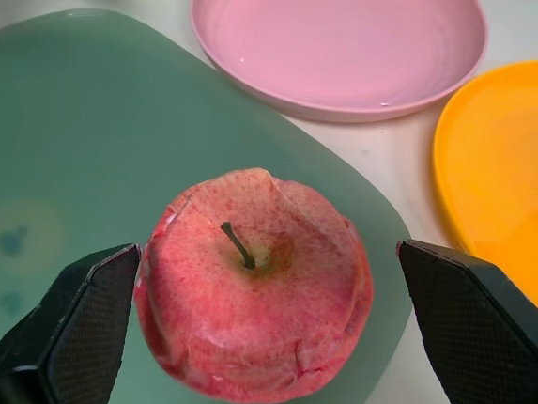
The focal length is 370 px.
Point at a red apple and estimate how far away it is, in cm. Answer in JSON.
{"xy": [261, 334], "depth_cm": 9.2}
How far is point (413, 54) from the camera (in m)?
0.251
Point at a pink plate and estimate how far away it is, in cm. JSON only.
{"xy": [326, 60], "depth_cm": 25.5}
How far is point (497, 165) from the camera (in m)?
0.212
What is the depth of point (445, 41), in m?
0.253
